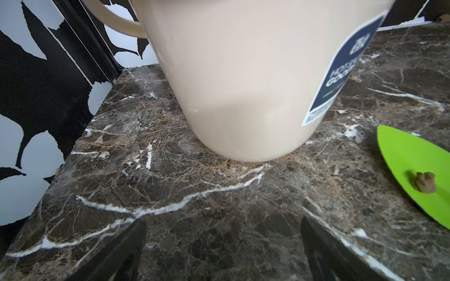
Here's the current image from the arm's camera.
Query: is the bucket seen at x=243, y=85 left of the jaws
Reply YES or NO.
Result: NO.
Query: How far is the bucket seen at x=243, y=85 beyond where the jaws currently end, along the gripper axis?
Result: 3.4 centimetres.
